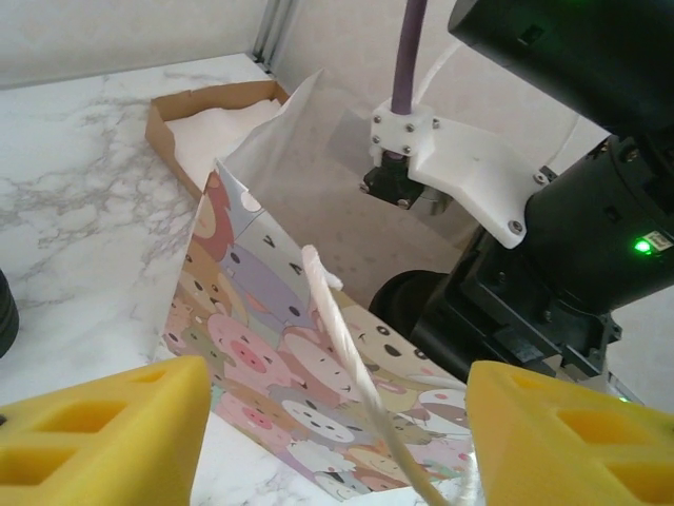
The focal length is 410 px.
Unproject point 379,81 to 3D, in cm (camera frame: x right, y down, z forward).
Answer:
(7.1, -27.5, 66.7)

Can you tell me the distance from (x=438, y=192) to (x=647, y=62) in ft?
0.31

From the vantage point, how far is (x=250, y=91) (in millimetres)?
576

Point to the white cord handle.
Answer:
(335, 316)

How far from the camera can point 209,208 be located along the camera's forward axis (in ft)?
0.57

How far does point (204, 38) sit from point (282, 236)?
0.61 m

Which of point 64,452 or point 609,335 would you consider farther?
point 609,335

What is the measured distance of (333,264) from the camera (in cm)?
34.2

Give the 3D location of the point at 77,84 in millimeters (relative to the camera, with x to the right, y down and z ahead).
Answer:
(-319, -205, 504)

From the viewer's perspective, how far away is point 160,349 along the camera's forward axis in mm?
362

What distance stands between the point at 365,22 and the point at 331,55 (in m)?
0.09

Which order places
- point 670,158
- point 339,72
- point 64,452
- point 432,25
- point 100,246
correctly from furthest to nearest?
point 339,72 > point 432,25 > point 100,246 > point 670,158 > point 64,452

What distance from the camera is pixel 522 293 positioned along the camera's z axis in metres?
0.16

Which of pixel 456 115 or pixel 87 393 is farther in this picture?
pixel 456 115

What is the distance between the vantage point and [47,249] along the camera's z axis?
37.8 centimetres

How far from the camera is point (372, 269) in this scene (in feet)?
1.07

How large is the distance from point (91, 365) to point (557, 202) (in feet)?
1.19

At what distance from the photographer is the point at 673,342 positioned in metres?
0.58
